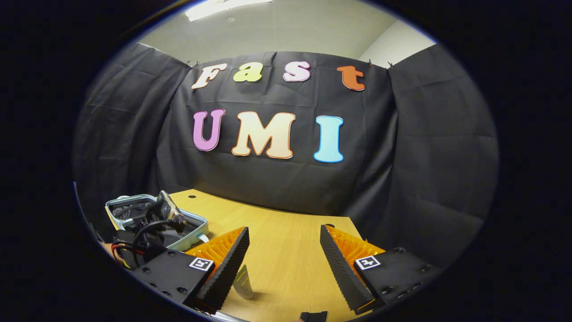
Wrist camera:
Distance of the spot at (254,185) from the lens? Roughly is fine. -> That's 81 cm.
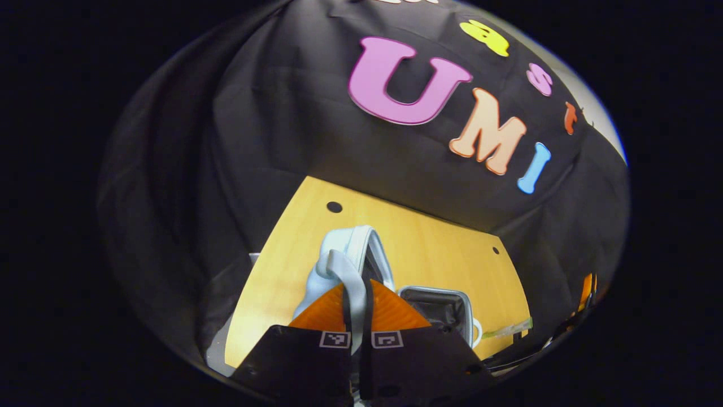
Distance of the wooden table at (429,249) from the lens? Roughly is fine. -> That's 58 cm.
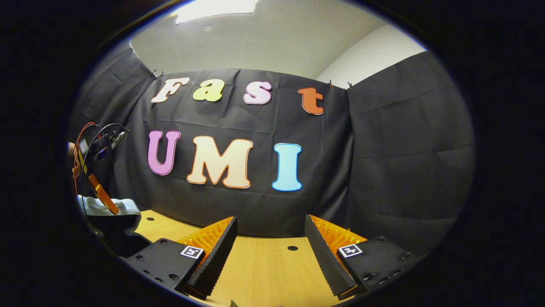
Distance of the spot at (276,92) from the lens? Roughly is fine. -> That's 86 cm.
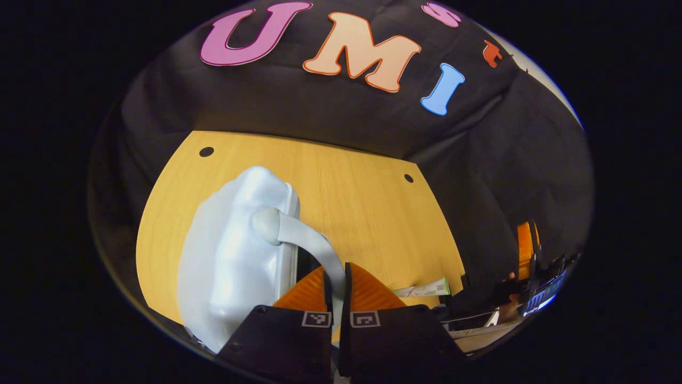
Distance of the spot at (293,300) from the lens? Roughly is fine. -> That's 8 cm.
